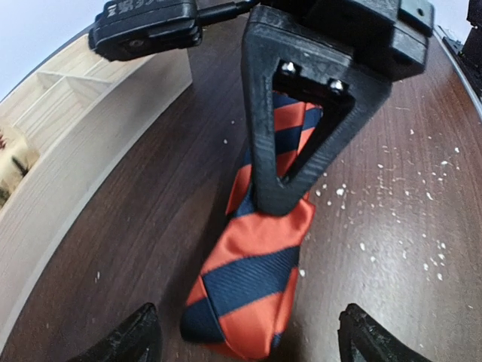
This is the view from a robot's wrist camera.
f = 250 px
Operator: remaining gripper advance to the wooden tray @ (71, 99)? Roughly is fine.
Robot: 14cm
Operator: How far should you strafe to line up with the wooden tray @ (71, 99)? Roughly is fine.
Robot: left by 17cm
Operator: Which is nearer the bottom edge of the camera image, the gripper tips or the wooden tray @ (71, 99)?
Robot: the gripper tips
